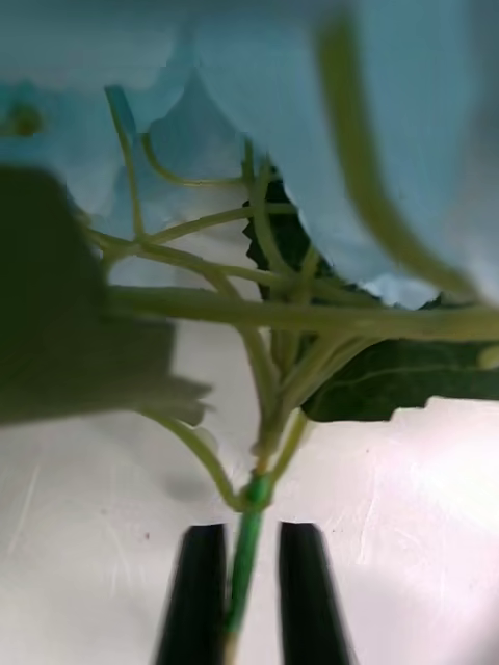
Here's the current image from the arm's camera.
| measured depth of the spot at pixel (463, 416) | 116 millimeters |
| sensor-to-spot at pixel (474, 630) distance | 139 millimeters |
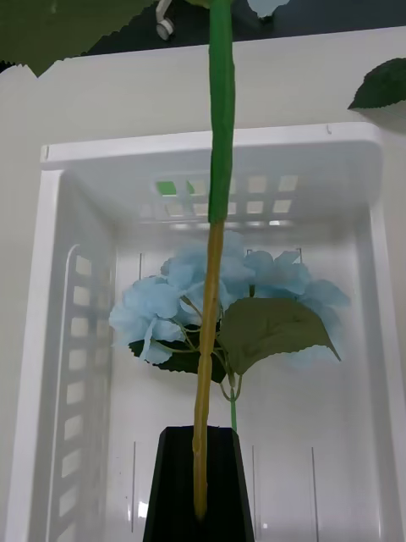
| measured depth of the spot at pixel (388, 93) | 343 millimeters |
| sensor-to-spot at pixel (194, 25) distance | 1338 millimeters |
